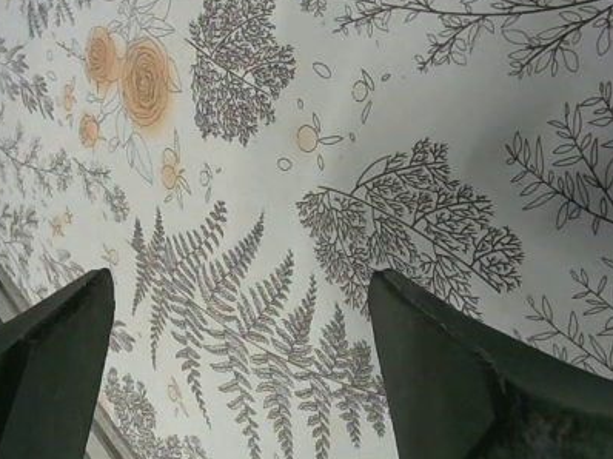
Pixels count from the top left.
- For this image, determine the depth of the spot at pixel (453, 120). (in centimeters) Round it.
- Approximately 16 centimeters.
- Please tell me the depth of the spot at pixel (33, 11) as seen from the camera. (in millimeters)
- It's about 322 millimeters away.
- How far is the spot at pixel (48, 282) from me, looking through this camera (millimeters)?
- 353 millimeters from the camera.
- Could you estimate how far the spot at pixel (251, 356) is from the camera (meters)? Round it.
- It's 0.23 meters away.
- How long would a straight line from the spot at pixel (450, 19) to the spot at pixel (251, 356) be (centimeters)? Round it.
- About 14 centimeters apart.
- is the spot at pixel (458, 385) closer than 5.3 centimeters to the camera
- no
